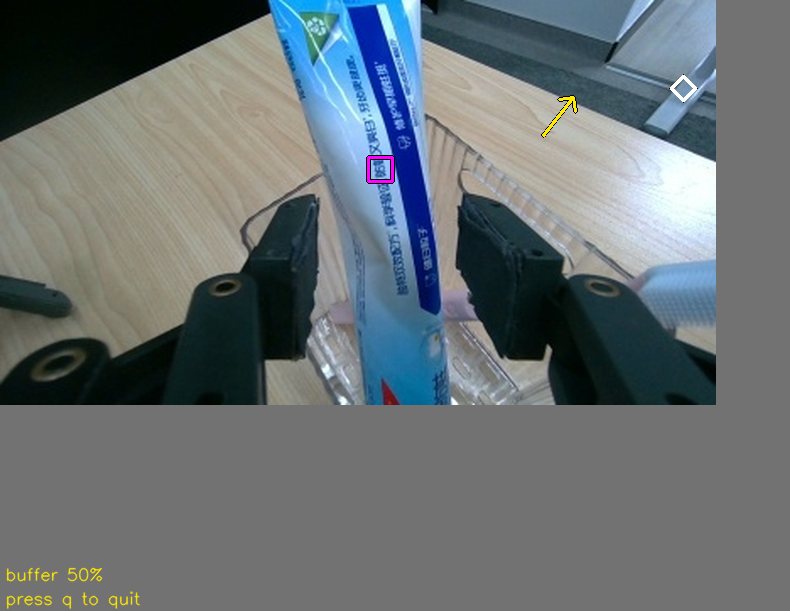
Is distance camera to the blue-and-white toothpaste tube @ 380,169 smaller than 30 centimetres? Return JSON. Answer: {"answer": true}
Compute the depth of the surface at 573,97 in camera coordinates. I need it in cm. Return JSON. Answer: {"answer_cm": 122.9}
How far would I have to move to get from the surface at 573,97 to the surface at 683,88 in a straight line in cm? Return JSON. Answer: {"answer_cm": 31.4}
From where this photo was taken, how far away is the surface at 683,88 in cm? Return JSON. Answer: {"answer_cm": 115.7}
